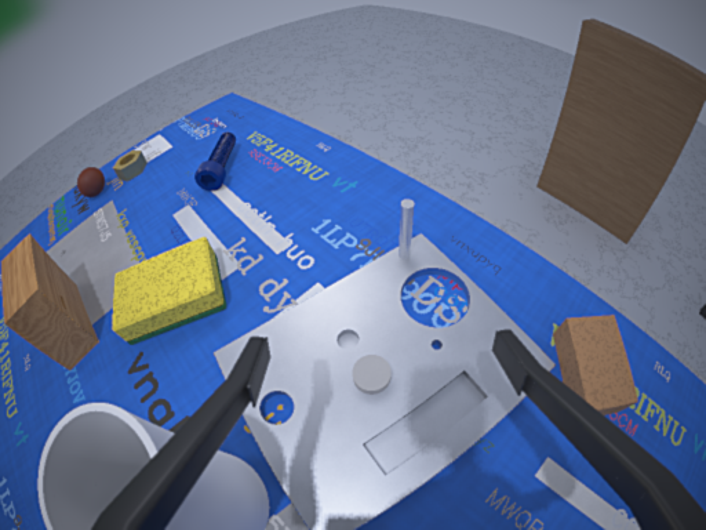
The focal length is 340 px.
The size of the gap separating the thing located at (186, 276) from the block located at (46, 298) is 3.4cm.
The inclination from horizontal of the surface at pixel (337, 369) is 0°.
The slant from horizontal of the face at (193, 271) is 0°.
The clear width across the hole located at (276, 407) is 2.1cm.
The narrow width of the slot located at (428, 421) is 2.2cm.
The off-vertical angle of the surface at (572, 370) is 1°.
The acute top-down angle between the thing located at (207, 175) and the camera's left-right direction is 89°.
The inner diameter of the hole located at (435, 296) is 4.8cm.
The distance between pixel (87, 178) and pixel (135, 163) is 6.7cm.
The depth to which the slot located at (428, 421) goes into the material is 0.6cm.
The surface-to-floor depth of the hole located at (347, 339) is 0.6cm.
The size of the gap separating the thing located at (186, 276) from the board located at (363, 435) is 3.2cm.
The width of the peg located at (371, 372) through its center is 2.2cm.
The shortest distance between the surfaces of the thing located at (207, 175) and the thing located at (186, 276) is 8.6cm.
